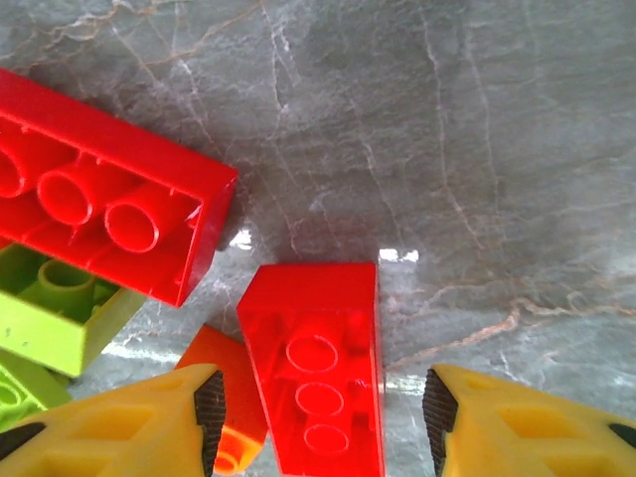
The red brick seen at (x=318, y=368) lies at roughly 96 millimeters from the camera.
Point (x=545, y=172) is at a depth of 88 millimeters.
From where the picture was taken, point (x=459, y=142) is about 88 millimeters away.
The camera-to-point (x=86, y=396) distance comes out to 154 millimeters.
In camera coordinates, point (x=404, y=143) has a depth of 90 millimeters.
